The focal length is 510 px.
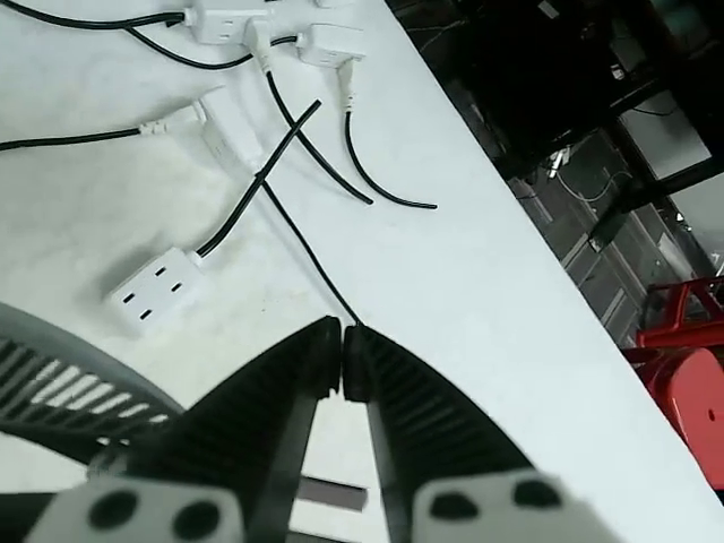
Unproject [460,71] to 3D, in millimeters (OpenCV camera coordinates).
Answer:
(347, -642, 1714)

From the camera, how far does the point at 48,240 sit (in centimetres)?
28.5

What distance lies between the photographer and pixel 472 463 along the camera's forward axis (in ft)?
0.280

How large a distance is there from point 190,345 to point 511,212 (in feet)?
1.059

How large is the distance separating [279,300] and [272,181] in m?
0.088

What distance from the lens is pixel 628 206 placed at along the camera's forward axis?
209.6 centimetres

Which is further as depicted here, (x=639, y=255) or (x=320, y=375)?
(x=639, y=255)

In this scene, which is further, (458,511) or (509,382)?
(509,382)

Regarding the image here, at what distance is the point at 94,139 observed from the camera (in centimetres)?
31.3

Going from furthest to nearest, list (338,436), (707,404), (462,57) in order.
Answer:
(462,57) → (707,404) → (338,436)

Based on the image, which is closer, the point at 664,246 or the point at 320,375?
the point at 320,375

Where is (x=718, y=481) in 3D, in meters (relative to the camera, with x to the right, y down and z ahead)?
(0.787, 0.471, 1.108)

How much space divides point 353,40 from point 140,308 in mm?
274

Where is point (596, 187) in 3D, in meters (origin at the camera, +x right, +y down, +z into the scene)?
(0.963, -0.312, 2.069)

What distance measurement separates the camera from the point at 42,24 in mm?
322

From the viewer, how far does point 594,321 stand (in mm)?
499

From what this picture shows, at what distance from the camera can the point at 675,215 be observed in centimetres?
221.5

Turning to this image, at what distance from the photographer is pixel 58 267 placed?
28.3 centimetres

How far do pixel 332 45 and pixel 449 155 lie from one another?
142mm

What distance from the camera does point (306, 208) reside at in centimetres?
37.4

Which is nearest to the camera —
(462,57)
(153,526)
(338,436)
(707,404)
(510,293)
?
(153,526)

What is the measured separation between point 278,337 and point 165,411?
0.711 feet

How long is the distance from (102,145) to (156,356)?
0.444 ft
